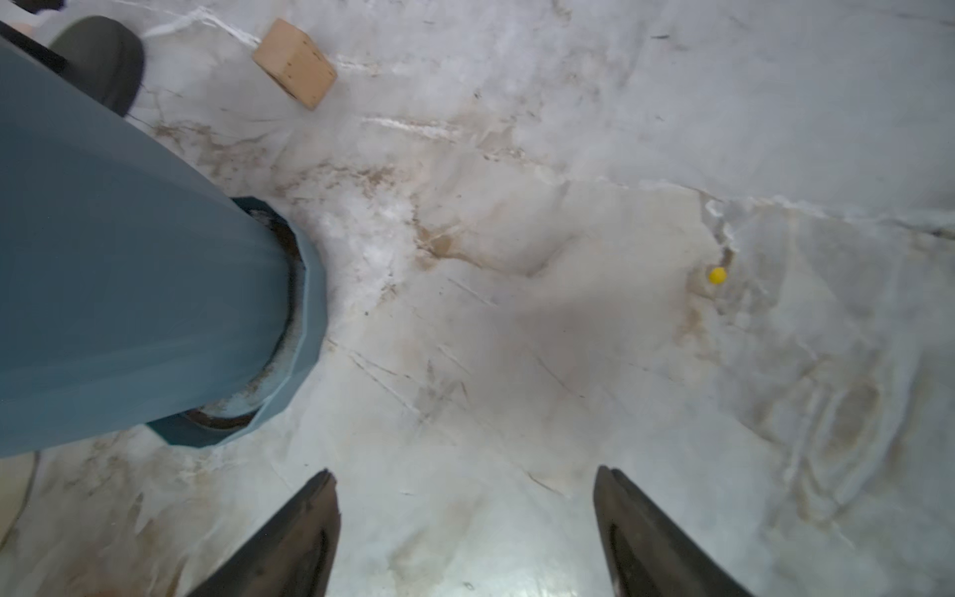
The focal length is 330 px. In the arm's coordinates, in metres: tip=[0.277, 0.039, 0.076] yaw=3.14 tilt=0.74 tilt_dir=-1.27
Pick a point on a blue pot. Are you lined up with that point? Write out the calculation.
Blue pot: pixel (128, 285)
Going straight down, the gripper lands at: (507, 446)
Offset right in the picture ≈ -0.108 m
Offset up in the picture ≈ 0.054 m
Picture right, in the arm's axes = (cos(yaw), sin(yaw)) = (cos(3.14), sin(3.14)) = (-1.000, 0.002)
Picture up, in the arm's axes = (-sin(yaw), cos(yaw)) = (-0.002, -1.000)
Move = offset right * picture right + offset up * picture up = -0.108 * (-1.000, 0.002) + 0.054 * (-0.002, -1.000) = (0.108, -0.054) m
Target = tip + move = (0.277, 0.039) + (0.108, -0.054) = (0.385, -0.015) m
Distance to move = sqrt(0.108^2 + (-0.054)^2) = 0.121 m
Lined up (within 0.02 m)? 0.121 >= 0.02, so no
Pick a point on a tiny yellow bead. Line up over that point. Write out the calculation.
Tiny yellow bead: pixel (717, 274)
Going straight down, the gripper lands at: (507, 446)
Offset right in the picture ≈ 0.094 m
Offset up in the picture ≈ 0.069 m
Picture right, in the arm's axes = (cos(yaw), sin(yaw)) = (cos(3.14), sin(3.14)) = (-1.000, 0.002)
Picture up, in the arm's axes = (-sin(yaw), cos(yaw)) = (-0.002, -1.000)
Move = offset right * picture right + offset up * picture up = 0.094 * (-1.000, 0.002) + 0.069 * (-0.002, -1.000) = (-0.094, -0.069) m
Target = tip + move = (0.277, 0.039) + (-0.094, -0.069) = (0.183, -0.030) m
Distance to move = sqrt((-0.094)^2 + (-0.069)^2) = 0.117 m
Lined up before the move (within 0.02 m)? 0.117 >= 0.02, so no
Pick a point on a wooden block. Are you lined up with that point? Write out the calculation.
Wooden block: pixel (295, 62)
Going straight down, the gripper lands at: (507, 446)
Offset right in the picture ≈ -0.118 m
Offset up in the picture ≈ 0.199 m
Picture right, in the arm's axes = (cos(yaw), sin(yaw)) = (cos(3.14), sin(3.14)) = (-1.000, 0.002)
Picture up, in the arm's axes = (-sin(yaw), cos(yaw)) = (-0.002, -1.000)
Move = offset right * picture right + offset up * picture up = -0.118 * (-1.000, 0.002) + 0.199 * (-0.002, -1.000) = (0.118, -0.199) m
Target = tip + move = (0.277, 0.039) + (0.118, -0.199) = (0.395, -0.160) m
Distance to move = sqrt(0.118^2 + (-0.199)^2) = 0.231 m
Lined up (within 0.02 m)? 0.231 >= 0.02, so no
